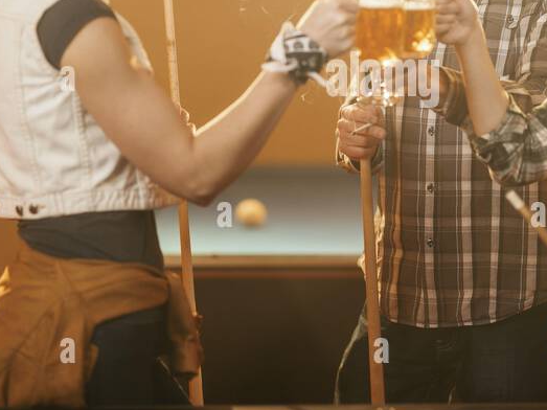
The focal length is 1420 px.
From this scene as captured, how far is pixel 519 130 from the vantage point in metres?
2.62

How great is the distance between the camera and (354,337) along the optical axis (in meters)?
3.20

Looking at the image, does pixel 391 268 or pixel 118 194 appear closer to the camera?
pixel 118 194

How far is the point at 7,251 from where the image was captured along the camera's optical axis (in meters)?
5.68

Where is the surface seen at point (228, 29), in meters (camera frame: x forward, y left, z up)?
(5.79, 0.18, 0.71)

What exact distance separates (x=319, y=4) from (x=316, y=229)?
1.72 m

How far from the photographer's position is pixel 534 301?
3015 millimetres

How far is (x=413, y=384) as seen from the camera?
3093 mm

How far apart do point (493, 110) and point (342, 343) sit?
3.53 feet

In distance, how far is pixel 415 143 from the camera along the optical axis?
3.10 m

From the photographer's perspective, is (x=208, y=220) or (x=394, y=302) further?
(x=208, y=220)

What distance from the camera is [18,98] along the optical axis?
2.25 m

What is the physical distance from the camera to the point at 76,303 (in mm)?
2261

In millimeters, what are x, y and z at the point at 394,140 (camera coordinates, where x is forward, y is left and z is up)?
(3122, -268, 142)

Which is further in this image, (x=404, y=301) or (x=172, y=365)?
(x=404, y=301)

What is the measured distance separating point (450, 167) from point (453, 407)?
997 mm

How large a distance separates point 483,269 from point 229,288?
75 cm

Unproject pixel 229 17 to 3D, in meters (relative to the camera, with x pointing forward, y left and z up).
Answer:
(5.79, 0.18, 0.77)

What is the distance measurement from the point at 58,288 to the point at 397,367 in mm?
1055

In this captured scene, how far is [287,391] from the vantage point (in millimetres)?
3705

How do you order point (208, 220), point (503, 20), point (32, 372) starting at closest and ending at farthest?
point (32, 372) < point (503, 20) < point (208, 220)

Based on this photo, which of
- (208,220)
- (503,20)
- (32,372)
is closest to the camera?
(32,372)

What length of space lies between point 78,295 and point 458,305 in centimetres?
104
